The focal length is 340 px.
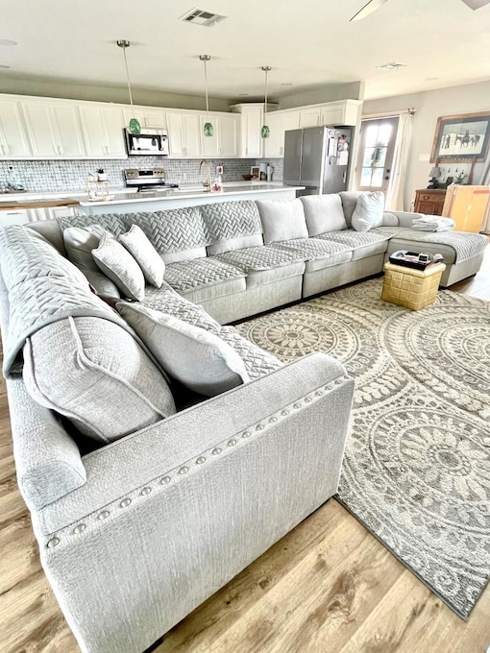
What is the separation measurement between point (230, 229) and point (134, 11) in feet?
5.91

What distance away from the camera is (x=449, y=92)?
585cm

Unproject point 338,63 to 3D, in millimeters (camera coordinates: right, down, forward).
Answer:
(1183, -3331, 4135)

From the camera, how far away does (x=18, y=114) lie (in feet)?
15.1

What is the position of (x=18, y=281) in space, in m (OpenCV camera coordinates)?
(-0.80, -0.16, 1.18)

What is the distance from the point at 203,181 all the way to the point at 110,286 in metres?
5.57

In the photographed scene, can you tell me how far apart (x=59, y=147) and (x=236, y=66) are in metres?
2.95

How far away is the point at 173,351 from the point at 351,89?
6135 millimetres

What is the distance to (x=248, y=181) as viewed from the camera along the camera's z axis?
7.28 m

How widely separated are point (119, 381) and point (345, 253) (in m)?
2.99

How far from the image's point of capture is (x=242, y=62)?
401 centimetres

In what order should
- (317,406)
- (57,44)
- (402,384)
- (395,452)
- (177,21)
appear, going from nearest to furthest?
1. (317,406)
2. (395,452)
3. (402,384)
4. (177,21)
5. (57,44)

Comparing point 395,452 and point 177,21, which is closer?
point 395,452

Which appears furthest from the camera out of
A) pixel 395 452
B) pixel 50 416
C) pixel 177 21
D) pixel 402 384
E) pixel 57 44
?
pixel 57 44

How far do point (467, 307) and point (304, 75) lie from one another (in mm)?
4040

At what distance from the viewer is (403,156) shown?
21.6 feet

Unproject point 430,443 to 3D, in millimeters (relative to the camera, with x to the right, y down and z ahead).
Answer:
(906, 566, 1689)

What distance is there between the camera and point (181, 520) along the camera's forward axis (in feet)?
2.72

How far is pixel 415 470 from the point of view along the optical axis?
61.1 inches

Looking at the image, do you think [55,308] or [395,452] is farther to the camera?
[395,452]

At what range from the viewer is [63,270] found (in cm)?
135

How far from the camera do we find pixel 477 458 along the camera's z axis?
161 cm

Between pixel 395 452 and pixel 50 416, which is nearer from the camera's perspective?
pixel 50 416
